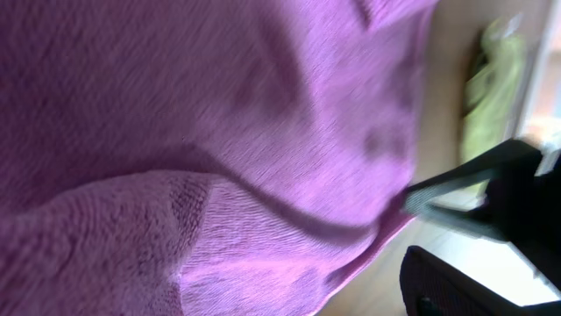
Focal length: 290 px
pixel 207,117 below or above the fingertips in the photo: above
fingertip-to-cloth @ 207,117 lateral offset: left: 2.7cm
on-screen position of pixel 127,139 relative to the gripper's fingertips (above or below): above
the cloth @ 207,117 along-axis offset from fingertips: 3.1cm
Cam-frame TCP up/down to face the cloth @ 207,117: up
